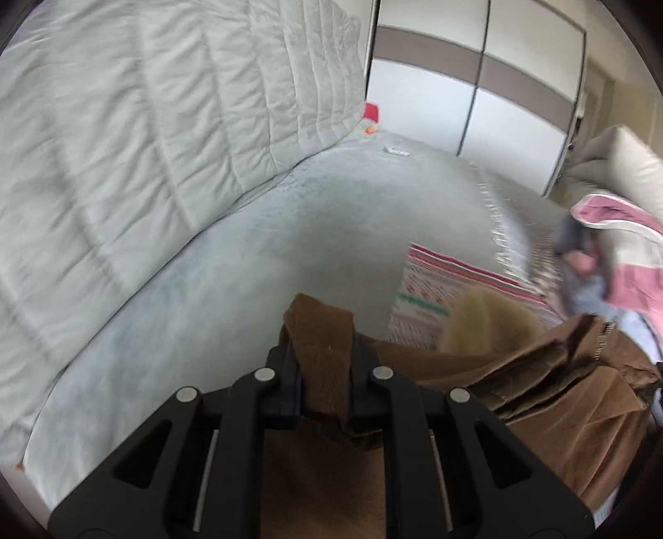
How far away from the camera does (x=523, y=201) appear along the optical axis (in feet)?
2.756

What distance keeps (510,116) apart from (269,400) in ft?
7.436

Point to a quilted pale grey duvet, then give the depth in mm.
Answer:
(145, 125), 249 mm

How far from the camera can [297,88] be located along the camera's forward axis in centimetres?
58.5

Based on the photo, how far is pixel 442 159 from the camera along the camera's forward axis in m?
1.000

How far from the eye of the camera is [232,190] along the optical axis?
17.74 inches

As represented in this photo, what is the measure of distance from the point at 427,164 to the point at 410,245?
1.922 feet

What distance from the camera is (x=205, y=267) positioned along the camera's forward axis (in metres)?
0.376

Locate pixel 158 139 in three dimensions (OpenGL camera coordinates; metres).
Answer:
(-0.234, 0.173, -0.277)

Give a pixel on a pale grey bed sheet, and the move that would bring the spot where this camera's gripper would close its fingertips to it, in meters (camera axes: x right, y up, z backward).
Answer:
(249, 257), offset (-0.121, 0.039, -0.280)

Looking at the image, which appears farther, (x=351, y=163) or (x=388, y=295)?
(x=351, y=163)

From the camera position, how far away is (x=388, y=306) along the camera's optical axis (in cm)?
38.2

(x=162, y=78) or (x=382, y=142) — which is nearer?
(x=162, y=78)

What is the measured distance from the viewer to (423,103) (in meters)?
1.653

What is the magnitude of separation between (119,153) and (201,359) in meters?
0.285

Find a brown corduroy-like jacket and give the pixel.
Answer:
[539, 394]

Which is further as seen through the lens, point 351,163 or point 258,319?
point 351,163

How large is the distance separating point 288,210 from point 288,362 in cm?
46.9

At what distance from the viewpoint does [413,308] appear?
38.3cm

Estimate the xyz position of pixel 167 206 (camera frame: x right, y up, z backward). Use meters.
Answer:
(-0.229, 0.079, -0.320)
